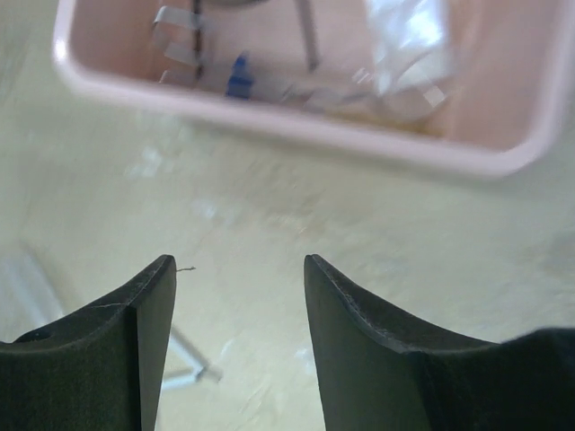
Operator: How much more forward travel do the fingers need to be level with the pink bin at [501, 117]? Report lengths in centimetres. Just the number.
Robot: 11.8
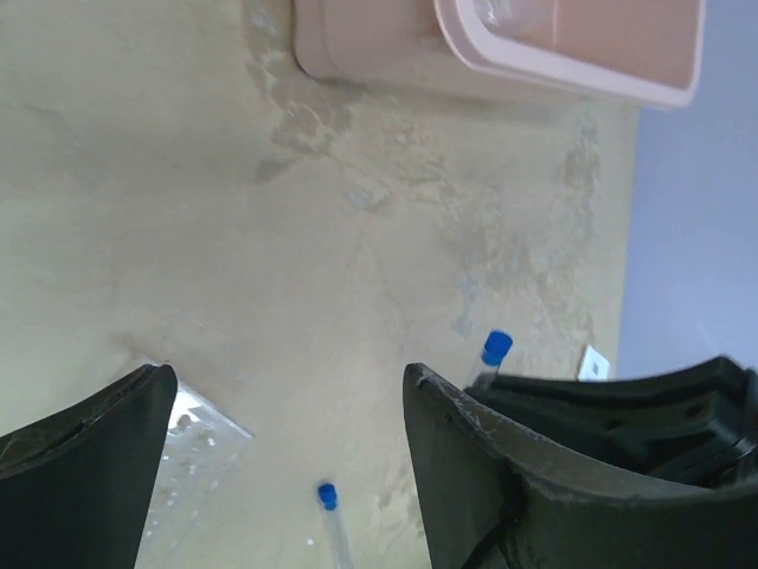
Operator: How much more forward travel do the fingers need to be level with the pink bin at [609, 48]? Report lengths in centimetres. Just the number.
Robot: 33.4
